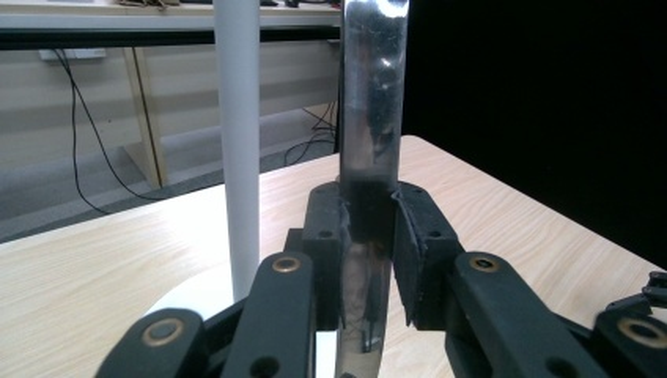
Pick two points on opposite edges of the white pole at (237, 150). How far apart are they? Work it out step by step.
True span ≈ 1.7 cm
Opposite edges: (224, 150), (258, 150)
Span in pixels = 258 − 224 = 34 px
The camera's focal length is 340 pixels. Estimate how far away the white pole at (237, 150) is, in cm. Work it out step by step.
Distance from the camera = focal length × true span ÷ span in pixels = 340 × 1.7 ÷ 34 = 17.0 cm
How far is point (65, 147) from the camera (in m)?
1.212
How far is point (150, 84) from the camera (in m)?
1.297
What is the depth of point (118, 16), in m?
1.029
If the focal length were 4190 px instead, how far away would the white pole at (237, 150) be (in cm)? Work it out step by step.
Distance from the camera = focal length × true span ÷ span in pixels = 4190 × 1.7 ÷ 34 = 209.5 cm
